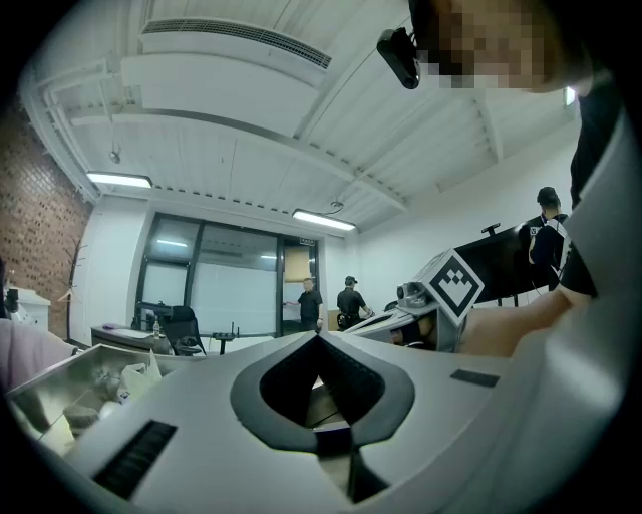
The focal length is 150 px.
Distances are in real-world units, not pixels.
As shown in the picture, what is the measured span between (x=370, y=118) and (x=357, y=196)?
1.427 metres

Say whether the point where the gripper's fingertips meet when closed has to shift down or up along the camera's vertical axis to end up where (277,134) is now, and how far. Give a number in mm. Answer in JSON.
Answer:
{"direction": "up", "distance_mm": 1407}

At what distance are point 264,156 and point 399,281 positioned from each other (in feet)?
10.242

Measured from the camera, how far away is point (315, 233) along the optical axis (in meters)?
3.610

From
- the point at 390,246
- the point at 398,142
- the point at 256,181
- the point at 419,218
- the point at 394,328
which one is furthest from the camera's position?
the point at 390,246

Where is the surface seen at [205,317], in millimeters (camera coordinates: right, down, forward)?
(-2046, 1116, 2196)

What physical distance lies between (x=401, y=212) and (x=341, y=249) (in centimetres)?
173.6

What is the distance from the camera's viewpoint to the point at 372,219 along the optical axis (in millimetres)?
3476

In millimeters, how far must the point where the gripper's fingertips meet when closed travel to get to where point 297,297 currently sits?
3270

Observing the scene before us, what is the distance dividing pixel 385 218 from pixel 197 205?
3771 mm

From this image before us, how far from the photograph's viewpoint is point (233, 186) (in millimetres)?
2199

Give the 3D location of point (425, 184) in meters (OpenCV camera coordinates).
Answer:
(1.885, -1.269, 2.248)

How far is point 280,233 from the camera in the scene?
131.32 inches

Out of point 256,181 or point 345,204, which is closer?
point 256,181

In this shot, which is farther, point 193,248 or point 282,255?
point 282,255

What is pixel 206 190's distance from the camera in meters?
2.162

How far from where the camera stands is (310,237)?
12.178ft

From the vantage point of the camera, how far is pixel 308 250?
3.649 metres

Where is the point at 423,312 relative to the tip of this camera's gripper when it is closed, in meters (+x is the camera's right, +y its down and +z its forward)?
(0.100, 0.007, 0.024)

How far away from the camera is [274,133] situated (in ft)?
4.509

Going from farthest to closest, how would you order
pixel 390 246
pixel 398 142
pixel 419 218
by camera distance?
pixel 390 246 → pixel 419 218 → pixel 398 142

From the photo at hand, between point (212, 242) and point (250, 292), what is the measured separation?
4.048 ft

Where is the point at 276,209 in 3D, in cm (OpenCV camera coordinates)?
(-90.7, -94.1, 297.9)

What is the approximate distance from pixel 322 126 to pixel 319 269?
2.922 meters

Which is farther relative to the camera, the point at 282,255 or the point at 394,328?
the point at 282,255

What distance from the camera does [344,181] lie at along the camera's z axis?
2.283m

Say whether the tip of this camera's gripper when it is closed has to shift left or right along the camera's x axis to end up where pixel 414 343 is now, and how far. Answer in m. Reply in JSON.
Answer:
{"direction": "right", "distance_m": 0.095}
